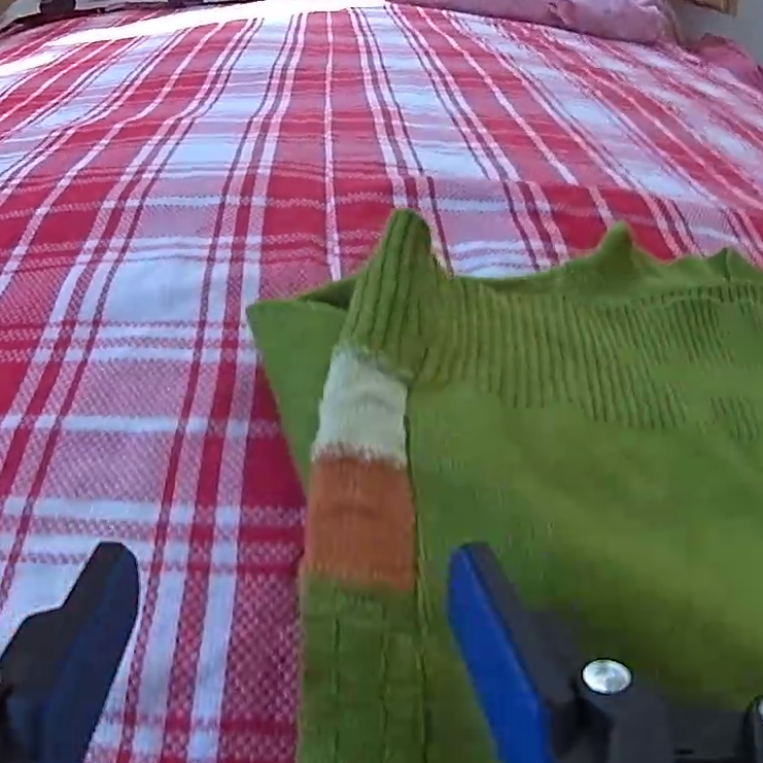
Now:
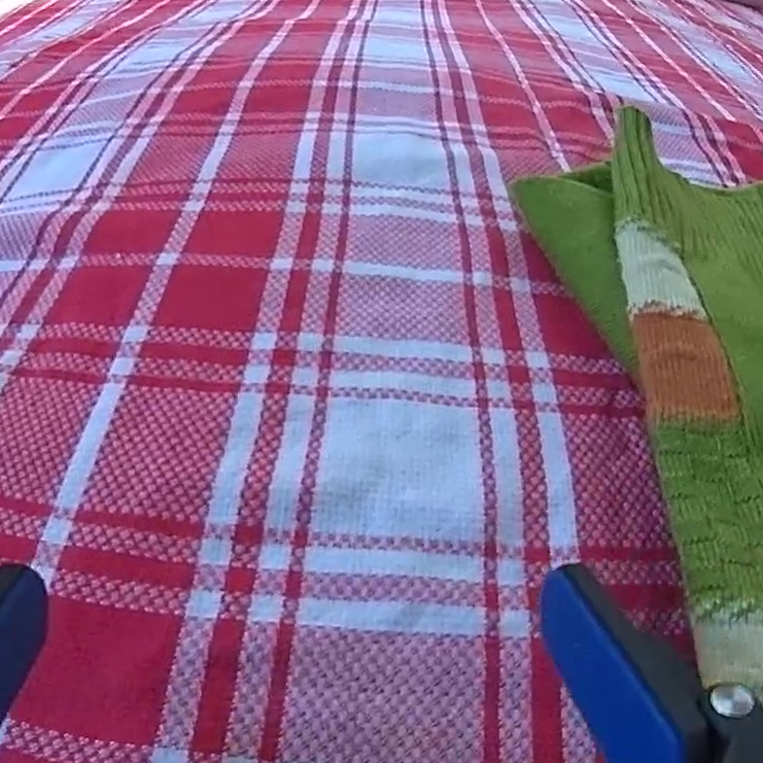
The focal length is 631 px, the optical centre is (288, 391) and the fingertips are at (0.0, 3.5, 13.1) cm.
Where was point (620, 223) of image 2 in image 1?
[337, 354]
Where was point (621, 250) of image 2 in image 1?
[327, 384]
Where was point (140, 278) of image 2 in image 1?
out of view
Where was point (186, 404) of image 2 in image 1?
out of view
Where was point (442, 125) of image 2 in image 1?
[215, 242]
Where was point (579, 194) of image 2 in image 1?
[313, 318]
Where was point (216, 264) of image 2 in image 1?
out of view
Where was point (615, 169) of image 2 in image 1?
[358, 288]
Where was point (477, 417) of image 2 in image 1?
[147, 582]
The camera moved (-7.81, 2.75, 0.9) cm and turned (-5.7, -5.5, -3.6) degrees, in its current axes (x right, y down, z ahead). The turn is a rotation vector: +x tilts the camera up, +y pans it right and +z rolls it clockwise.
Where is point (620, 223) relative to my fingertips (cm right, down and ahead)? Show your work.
Match in image 1: (337, 354)
Lens distortion: too large to triangulate
Depth ≈ 18.4 cm
Right of the camera ≈ 11.1 cm
Down from the camera ≈ -5.6 cm
Offset = (right, down, depth) − fingertips = (11.1, -5.6, 18.4) − (0.0, 3.5, 13.1) = (11.1, -9.1, 5.3) cm
If I closed now, would that point be between the fingertips? no
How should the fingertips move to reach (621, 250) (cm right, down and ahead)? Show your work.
Match in image 1: (327, 384)
Lens distortion: too large to triangulate
Depth ≈ 17.9 cm
Right of the camera ≈ 10.7 cm
Down from the camera ≈ -4.6 cm
Offset = (right, down, depth) − fingertips = (10.7, -4.6, 17.9) − (0.0, 3.5, 13.1) = (10.7, -8.1, 4.8) cm
If I closed now, would that point be between the fingertips? no
